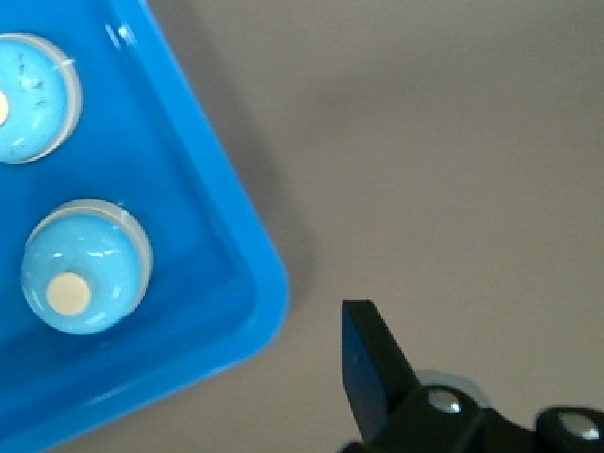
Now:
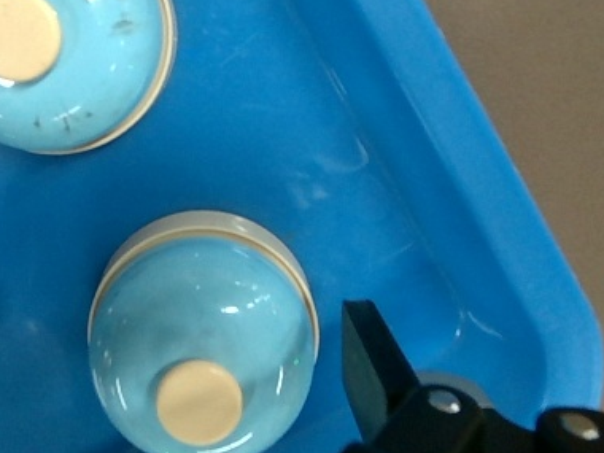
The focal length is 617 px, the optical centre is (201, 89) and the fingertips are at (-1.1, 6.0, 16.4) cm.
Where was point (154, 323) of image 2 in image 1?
[52, 254]
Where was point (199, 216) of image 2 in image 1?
[88, 202]
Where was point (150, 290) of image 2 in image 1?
[52, 238]
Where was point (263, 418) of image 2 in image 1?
[106, 308]
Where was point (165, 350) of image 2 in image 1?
[55, 268]
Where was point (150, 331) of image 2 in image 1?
[49, 258]
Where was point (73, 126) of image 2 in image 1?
[15, 151]
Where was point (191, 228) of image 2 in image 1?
[80, 207]
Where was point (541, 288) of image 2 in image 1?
[255, 253]
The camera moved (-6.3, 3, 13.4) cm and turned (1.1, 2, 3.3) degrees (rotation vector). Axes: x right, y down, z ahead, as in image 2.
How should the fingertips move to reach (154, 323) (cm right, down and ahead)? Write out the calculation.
Same point in image 1: (52, 254)
Lens distortion: small
With the camera's turn undone = (52, 254) rotated by (-1.1, -2, -3.3) degrees = (38, 277)
Shift in x = 38 - 154 = -116 px
Pixels from centre = 38 - 201 = -163 px
Depth = (focal length * move right - pixels from centre * move ahead) / shift = (617 * (-6.3) - (-163) * 13.4) / (-116) = (-3887.1 - (-2184.2)) / (-116) = -1702.9 / (-116) = 14.7 cm
Right of the camera = (x - centre x) * depth / focal length = (154 - 201) * 14.7 / 617 = -1.1 cm
Down from the camera = (y - centre y) * depth / focal length = (323 - 89) * 14.7 / 617 = 5.6 cm
Offset = (right, down, depth) - fingertips = (-1.1, 5.6, 14.7) - (-1.1, 6.0, 16.4) = (0.0, -0.4, -1.7) cm
Is that point where the fingertips would close? yes
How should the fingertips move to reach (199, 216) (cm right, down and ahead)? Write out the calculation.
Same point in image 1: (88, 202)
Lens distortion: small
With the camera's turn undone = (88, 202) rotated by (-1.1, -2, -3.3) degrees = (72, 222)
Shift in x = 72 - 199 = -127 px
Pixels from centre = 72 - 201 = -129 px
Depth = (focal length * move right - pixels from centre * move ahead) / shift = (617 * (-6.3) - (-129) * 13.4) / (-127) = (-3887.1 - (-1728.6)) / (-127) = -2158.5 / (-127) = 17.0 cm
Right of the camera = (x - centre x) * depth / focal length = (199 - 201) * 17.0 / 617 = -0.1 cm
Down from the camera = (y - centre y) * depth / focal length = (216 - 89) * 17.0 / 617 = 3.5 cm
Offset = (right, down, depth) - fingertips = (-0.1, 3.5, 17.0) - (-1.1, 6.0, 16.4) = (1.0, -2.5, 0.6) cm
Is that point where the fingertips would close? no
